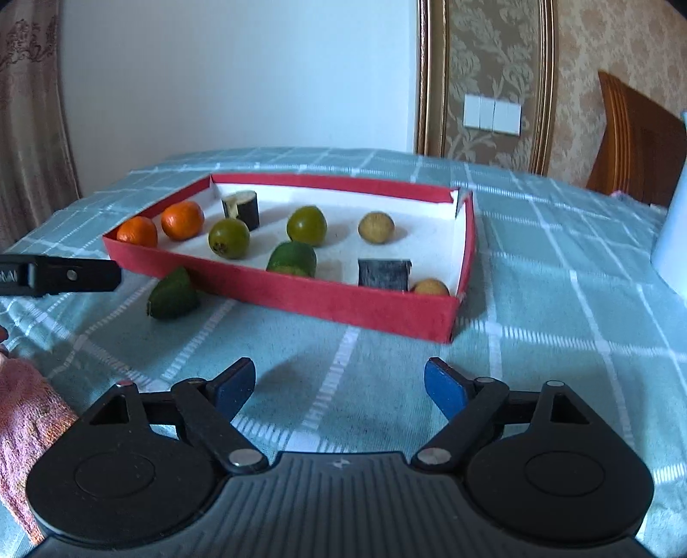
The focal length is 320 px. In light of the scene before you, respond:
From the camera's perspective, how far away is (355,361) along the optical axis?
6.82 inches

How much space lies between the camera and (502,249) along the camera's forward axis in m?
0.28

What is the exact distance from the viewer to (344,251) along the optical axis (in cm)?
26.8

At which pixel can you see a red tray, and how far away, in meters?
(344, 301), 0.180 meters

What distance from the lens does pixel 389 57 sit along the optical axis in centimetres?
70.4

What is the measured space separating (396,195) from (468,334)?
185mm

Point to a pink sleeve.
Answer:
(26,412)

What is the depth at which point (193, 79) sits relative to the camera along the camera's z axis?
0.74m

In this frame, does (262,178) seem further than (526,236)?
Yes

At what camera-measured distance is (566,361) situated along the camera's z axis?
161 mm

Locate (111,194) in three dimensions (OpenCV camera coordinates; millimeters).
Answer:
(-435, -174, 478)

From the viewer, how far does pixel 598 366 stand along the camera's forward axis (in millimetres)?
154

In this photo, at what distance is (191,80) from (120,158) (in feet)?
1.27

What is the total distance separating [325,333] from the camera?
19.1 centimetres

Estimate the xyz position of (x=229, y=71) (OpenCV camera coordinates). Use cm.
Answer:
(-31.9, -61.7, 73.1)

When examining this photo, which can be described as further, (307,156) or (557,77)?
(557,77)

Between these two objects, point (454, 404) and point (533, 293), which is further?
point (533, 293)

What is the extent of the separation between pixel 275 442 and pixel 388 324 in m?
0.09

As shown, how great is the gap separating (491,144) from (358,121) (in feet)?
1.23
